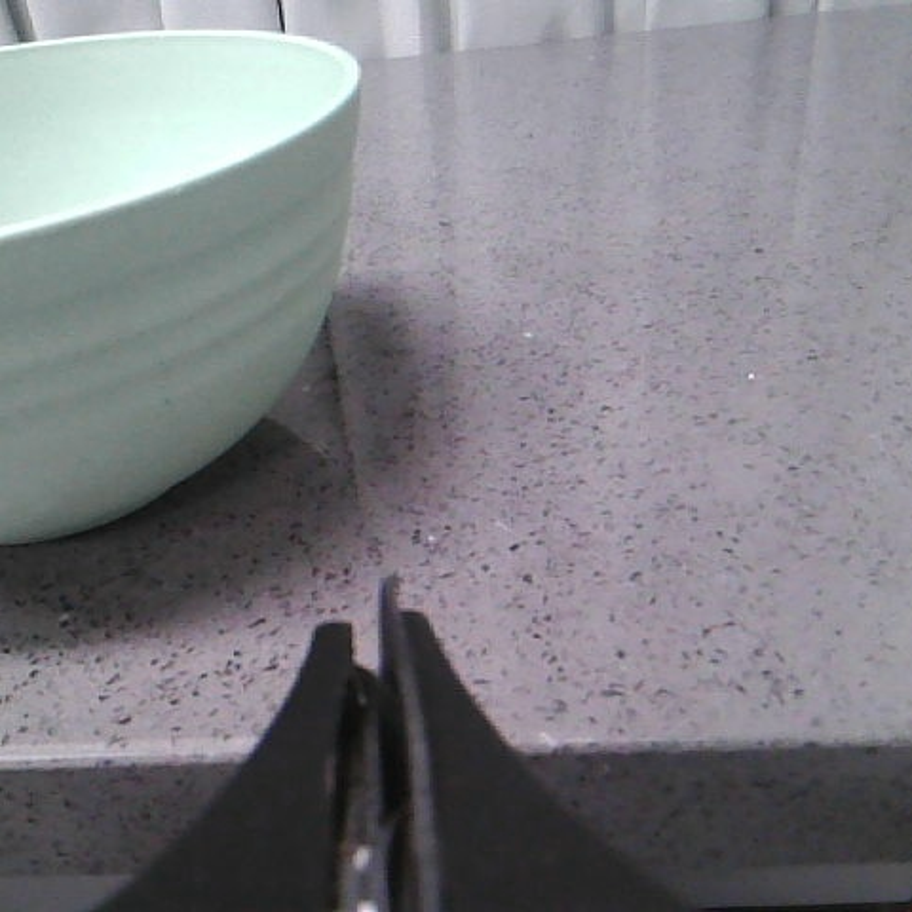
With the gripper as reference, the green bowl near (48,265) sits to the left.
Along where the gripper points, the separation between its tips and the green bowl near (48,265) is 6 cm.
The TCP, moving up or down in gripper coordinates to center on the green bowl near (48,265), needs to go 4 cm up.
